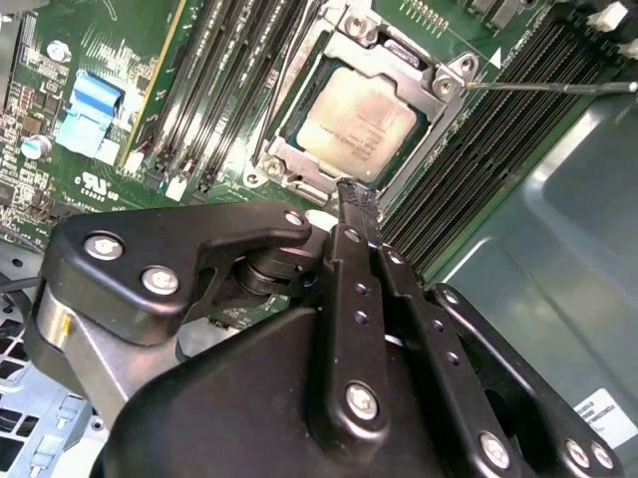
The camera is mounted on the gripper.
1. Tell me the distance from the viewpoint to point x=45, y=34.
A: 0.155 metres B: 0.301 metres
A
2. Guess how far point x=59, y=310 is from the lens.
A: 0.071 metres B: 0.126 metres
A
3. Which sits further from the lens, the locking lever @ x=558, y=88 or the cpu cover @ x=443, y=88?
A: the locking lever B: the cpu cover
B
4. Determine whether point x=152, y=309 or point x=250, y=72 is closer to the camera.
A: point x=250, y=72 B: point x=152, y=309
B
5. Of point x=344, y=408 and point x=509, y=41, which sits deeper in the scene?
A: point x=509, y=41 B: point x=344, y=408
A
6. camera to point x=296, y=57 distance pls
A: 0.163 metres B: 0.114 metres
A
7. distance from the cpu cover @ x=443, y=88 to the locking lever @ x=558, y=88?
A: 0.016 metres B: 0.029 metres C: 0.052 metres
C
